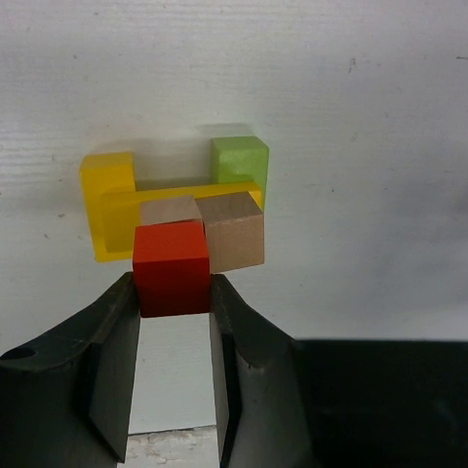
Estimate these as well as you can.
**Suppose each object is pasted where the other one was. Is the green block seen at (x=239, y=156) now to the left or right of the yellow block seen at (x=120, y=209)?**
Left

**Suppose a haze effect is added that grows stronger toward the top of the picture; which of the red block seen at (x=170, y=258) or the green block seen at (x=239, y=156) looks hazier?**
The green block

**After rotating the image a quarter turn to the right, would the yellow block seen at (x=120, y=209) sit below or above the green block seen at (x=239, y=156)?**
Above

**If y coordinates were measured upward from the bottom edge of the photo, which of the green block seen at (x=239, y=156) or the red block seen at (x=170, y=258) would have the smaller y?**
The red block

